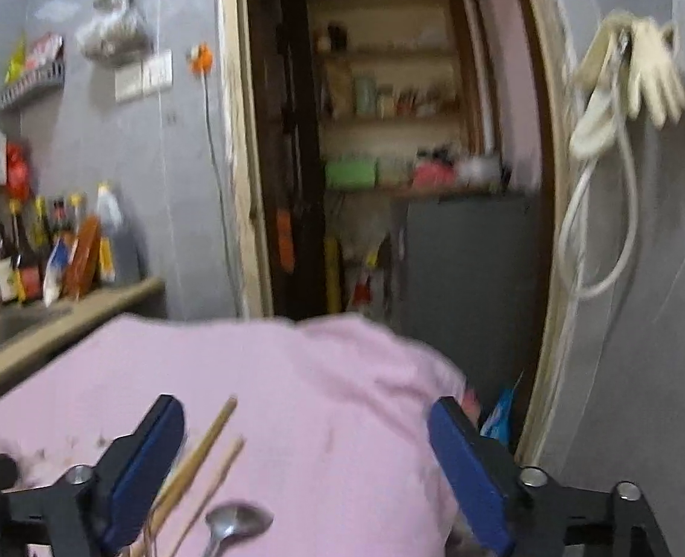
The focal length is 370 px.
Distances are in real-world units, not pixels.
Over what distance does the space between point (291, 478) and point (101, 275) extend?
747 millimetres

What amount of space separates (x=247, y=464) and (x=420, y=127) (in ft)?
6.480

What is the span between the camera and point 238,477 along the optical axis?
0.776 ft

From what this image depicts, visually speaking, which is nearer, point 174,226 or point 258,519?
point 258,519

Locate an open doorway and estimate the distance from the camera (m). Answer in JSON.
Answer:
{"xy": [397, 137], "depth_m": 1.924}

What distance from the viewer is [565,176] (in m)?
0.669

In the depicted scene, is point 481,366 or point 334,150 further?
point 334,150

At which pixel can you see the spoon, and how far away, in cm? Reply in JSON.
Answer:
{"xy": [221, 530], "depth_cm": 18.5}

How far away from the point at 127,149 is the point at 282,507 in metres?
0.861

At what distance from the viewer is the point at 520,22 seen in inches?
40.08

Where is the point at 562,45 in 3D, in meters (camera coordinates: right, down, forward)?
(0.487, -0.502, 0.578)

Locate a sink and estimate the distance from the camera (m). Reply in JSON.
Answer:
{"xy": [9, 325], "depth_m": 0.615}

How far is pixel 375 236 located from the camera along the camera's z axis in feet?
6.796

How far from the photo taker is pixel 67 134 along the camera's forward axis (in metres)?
0.755

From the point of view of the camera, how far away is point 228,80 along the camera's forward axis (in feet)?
2.285

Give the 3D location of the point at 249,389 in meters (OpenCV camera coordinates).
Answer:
(-0.091, 0.110, 0.348)

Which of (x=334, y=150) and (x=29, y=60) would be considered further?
(x=334, y=150)

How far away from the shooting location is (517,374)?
1149mm

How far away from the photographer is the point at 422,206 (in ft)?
3.469

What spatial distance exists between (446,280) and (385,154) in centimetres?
108.9

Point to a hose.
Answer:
[618, 106]
